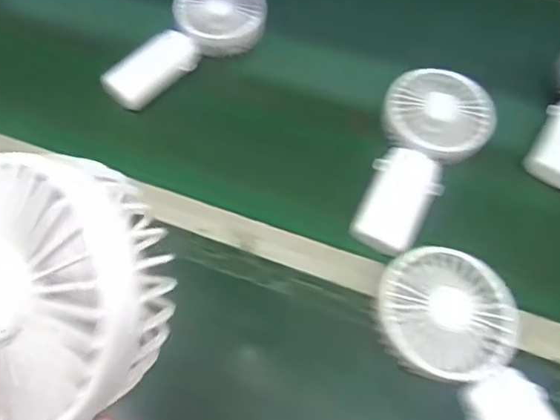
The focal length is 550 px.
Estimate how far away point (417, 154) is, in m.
0.471
